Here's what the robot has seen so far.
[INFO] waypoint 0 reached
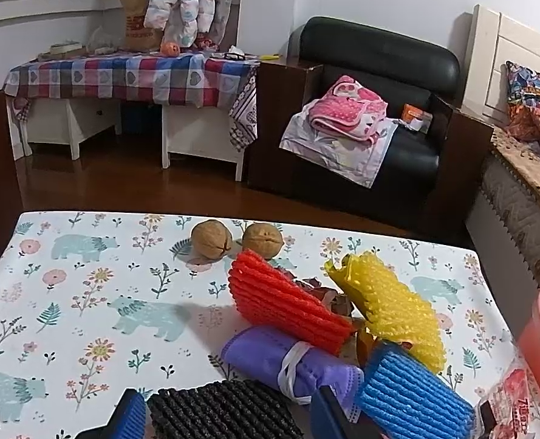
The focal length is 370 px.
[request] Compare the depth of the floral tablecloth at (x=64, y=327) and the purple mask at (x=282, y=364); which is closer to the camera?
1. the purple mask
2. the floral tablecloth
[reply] 1. the purple mask
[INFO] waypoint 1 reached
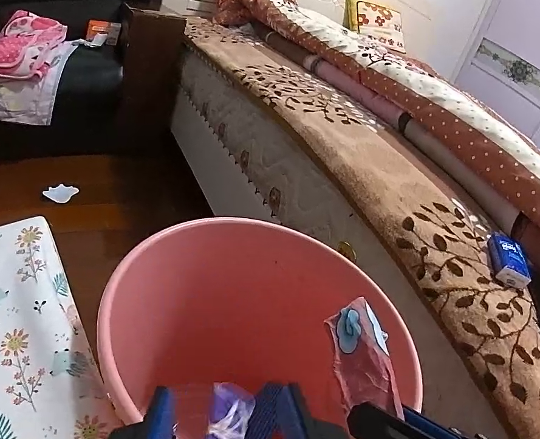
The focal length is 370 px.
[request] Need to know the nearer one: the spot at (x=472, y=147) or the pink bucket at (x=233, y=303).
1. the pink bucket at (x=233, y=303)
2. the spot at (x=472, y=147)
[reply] 1. the pink bucket at (x=233, y=303)
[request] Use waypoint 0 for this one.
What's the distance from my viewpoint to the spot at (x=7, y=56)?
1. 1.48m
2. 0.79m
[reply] 1. 1.48m
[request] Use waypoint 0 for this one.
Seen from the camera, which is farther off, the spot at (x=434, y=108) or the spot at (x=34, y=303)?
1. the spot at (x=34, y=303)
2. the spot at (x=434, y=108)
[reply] 2. the spot at (x=434, y=108)
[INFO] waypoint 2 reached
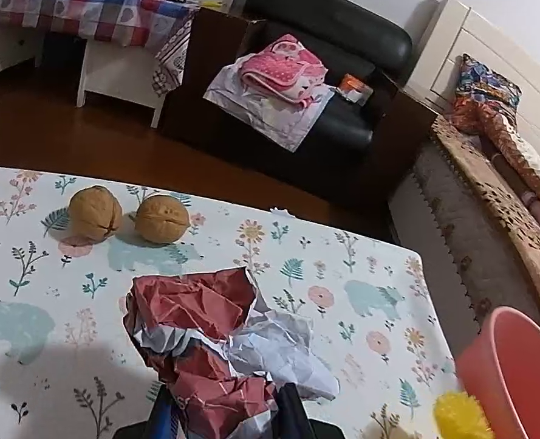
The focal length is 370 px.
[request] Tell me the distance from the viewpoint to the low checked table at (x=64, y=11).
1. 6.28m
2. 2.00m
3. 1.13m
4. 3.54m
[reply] 3. 1.13m
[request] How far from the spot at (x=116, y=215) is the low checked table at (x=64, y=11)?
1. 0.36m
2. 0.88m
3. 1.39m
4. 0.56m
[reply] 3. 1.39m
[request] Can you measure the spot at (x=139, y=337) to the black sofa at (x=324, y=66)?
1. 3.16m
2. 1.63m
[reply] 2. 1.63m
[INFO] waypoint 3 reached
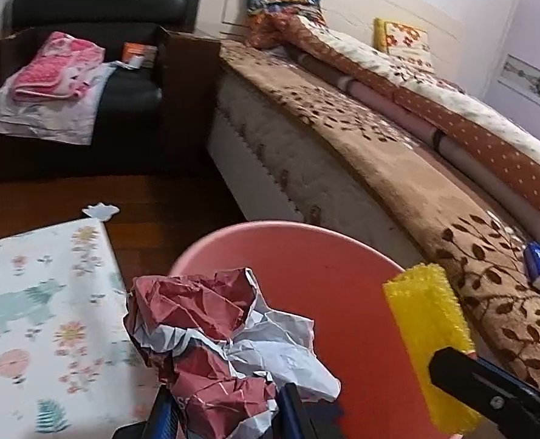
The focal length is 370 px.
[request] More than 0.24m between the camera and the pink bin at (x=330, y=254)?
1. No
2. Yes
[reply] 2. Yes
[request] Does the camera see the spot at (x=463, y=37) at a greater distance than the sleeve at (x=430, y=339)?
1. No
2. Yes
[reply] 2. Yes
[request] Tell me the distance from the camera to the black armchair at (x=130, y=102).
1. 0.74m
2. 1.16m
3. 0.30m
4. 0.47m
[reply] 2. 1.16m
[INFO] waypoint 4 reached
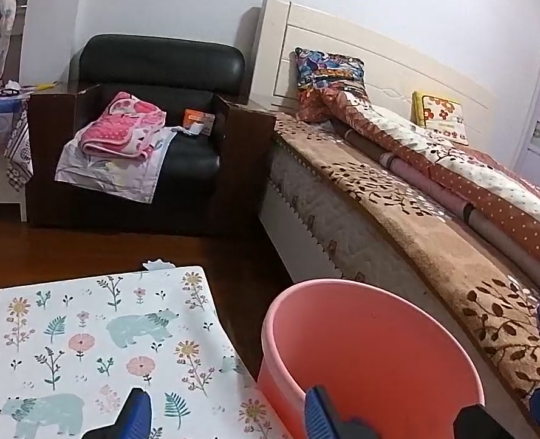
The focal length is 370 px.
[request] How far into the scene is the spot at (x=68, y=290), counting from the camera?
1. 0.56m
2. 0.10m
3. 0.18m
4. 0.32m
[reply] 4. 0.32m
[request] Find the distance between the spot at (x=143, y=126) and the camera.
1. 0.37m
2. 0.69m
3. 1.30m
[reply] 3. 1.30m
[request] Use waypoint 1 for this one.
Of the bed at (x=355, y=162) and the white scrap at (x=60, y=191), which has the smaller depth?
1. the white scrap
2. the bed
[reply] 2. the bed
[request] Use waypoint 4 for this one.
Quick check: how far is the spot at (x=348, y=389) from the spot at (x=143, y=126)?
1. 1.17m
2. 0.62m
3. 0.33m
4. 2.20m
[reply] 1. 1.17m
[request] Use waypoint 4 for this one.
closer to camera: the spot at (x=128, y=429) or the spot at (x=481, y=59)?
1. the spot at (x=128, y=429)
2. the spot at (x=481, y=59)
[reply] 1. the spot at (x=128, y=429)
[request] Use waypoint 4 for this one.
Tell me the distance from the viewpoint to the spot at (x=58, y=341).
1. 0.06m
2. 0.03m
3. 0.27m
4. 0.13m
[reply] 3. 0.27m
